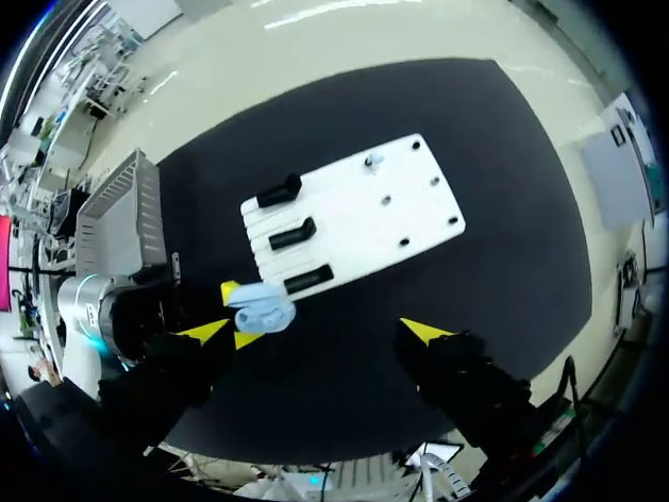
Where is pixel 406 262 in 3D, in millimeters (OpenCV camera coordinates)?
(96, 15, 289)

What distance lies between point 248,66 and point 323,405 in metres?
0.683

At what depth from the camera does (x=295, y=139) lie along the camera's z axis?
31.8 centimetres

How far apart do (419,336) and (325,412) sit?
0.951 feet

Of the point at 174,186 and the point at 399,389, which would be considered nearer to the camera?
the point at 399,389

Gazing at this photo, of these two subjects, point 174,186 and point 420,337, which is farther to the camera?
point 174,186

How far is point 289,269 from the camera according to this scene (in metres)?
0.299

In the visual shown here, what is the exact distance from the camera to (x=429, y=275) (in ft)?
0.936

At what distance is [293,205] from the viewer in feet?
1.002

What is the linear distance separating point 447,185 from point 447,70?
0.905ft

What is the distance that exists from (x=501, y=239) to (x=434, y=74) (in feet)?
1.076

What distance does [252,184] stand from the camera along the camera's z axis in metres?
0.319

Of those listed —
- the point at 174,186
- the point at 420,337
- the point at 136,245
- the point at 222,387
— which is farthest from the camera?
the point at 174,186

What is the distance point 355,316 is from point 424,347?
21.6 centimetres

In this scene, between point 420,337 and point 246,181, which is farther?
point 246,181

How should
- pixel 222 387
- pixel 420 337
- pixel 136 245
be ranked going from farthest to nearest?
pixel 222 387 → pixel 136 245 → pixel 420 337

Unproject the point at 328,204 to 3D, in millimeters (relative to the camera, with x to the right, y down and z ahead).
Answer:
(-8, -63, 301)

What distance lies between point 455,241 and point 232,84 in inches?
20.76

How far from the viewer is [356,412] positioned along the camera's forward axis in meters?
0.276

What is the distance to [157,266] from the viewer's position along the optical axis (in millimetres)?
308

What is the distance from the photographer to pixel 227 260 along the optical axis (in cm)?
31.2

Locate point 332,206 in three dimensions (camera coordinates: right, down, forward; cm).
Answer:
(-0.3, -6.0, 30.1)

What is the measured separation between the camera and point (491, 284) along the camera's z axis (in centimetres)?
27.4
